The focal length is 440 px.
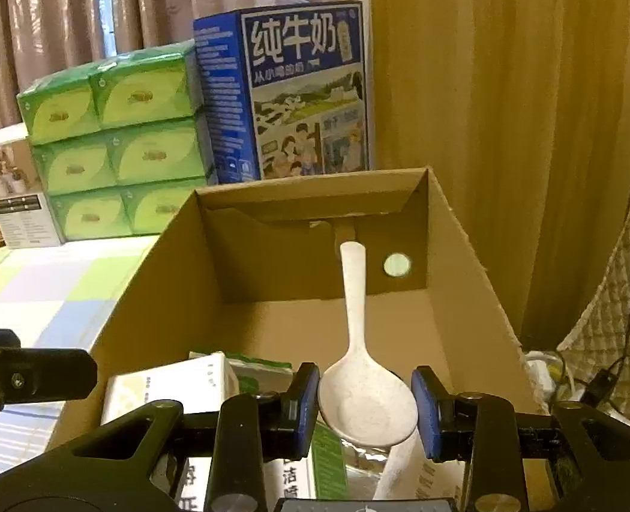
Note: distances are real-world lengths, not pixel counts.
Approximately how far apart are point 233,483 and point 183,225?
31.5 centimetres

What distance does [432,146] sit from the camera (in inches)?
25.87

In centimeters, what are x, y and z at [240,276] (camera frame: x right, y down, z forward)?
(-7.2, 1.9, 42.7)

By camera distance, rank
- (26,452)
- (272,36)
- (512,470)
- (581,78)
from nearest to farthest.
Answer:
(512,470)
(26,452)
(272,36)
(581,78)

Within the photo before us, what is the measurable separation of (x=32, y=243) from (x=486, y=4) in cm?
77.2

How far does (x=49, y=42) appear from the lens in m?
1.265

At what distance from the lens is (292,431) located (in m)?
0.095

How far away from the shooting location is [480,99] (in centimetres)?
61.6

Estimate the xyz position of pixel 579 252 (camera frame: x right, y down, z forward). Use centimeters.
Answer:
(50.6, -1.0, 76.0)

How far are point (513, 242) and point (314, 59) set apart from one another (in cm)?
47.3

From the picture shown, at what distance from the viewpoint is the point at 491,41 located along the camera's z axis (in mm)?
568

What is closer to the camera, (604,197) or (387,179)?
(387,179)

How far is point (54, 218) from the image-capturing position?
594mm

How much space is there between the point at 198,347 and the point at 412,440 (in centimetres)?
20.4

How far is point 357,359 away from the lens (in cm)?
15.1

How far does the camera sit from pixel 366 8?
1.884ft

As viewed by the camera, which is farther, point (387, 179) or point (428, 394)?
point (387, 179)

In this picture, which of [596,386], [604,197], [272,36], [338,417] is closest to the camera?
[338,417]

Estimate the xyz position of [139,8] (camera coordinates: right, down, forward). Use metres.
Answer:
(-0.588, -0.796, 1.223)

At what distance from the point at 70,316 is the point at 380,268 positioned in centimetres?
35.0

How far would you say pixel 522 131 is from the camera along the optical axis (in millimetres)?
641

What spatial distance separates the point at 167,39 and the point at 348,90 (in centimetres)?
101.7

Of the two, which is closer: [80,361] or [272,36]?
[80,361]
